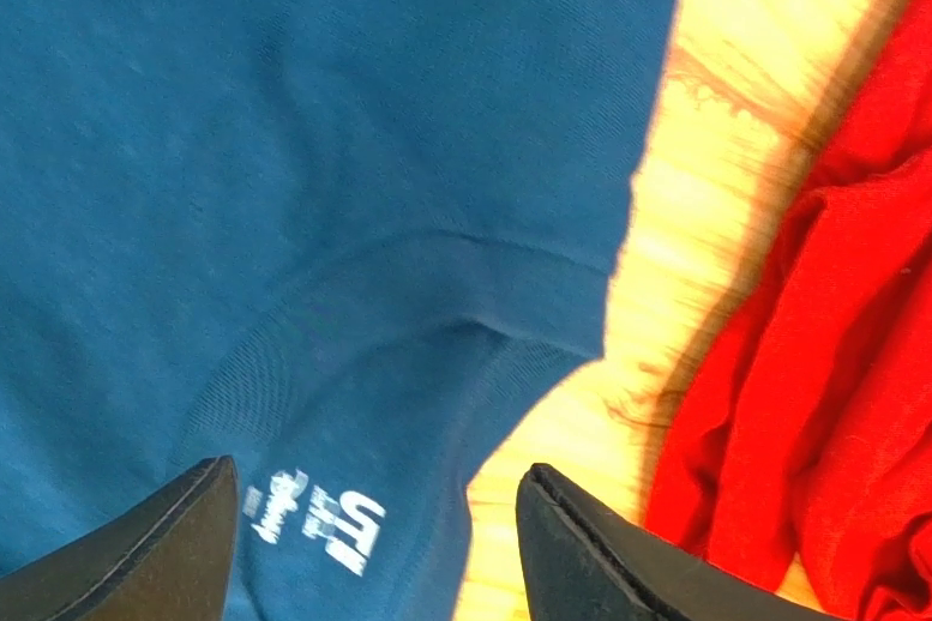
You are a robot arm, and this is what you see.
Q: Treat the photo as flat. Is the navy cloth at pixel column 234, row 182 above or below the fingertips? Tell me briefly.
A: In the photo, the navy cloth at pixel column 234, row 182 is above the fingertips.
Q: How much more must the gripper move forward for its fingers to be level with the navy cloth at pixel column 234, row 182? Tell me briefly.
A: About 6.9 cm along the axis.
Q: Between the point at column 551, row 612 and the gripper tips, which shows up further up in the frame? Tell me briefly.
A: In the frame, the gripper tips appear further up.
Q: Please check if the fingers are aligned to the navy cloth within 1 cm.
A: nope
